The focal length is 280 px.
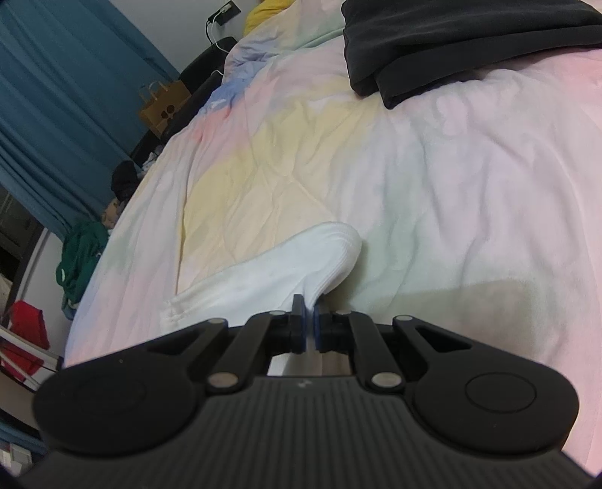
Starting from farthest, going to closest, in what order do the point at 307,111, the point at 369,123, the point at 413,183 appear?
the point at 307,111
the point at 369,123
the point at 413,183

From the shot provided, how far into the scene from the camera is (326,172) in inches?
11.38

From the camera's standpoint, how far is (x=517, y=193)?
152 mm

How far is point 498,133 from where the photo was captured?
0.18 m

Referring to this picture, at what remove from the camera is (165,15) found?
3.954 feet

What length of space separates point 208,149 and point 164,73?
1.70 m

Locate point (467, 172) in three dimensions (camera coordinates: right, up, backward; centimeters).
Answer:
(12.3, 4.9, -18.6)

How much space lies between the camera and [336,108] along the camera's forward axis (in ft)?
1.09

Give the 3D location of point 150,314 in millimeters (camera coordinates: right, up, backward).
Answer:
(-223, -110, -344)

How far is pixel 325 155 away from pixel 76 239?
58.02 inches

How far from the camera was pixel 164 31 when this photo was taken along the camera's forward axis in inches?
52.33

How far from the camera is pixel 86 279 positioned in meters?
0.98

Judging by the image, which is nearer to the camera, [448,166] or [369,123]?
[448,166]

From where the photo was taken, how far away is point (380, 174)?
0.793 feet

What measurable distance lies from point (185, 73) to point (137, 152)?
0.56m

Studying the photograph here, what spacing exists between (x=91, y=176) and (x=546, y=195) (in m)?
1.91

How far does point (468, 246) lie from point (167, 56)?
221.1cm

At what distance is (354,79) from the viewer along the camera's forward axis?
0.30 metres

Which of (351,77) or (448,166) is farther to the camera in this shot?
(351,77)

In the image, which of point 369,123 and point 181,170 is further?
point 181,170

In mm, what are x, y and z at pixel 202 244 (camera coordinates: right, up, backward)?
(-141, -10, -361)

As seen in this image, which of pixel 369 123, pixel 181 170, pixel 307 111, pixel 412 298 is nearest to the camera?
pixel 412 298

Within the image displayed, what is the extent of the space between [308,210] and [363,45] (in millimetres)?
214
